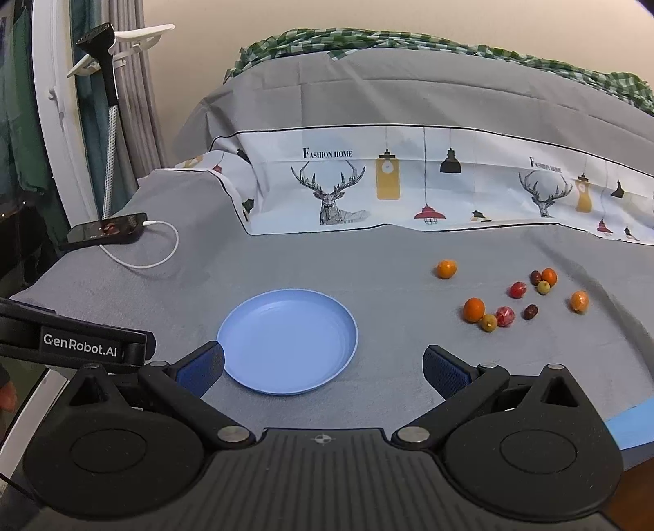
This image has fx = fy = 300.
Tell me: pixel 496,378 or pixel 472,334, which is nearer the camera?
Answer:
pixel 496,378
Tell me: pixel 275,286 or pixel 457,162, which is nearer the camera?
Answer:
pixel 275,286
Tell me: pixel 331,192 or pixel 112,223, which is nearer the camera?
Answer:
pixel 112,223
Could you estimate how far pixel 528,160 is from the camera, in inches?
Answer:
25.5
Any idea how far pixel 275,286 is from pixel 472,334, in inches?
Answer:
13.6
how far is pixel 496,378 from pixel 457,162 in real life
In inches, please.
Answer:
29.6
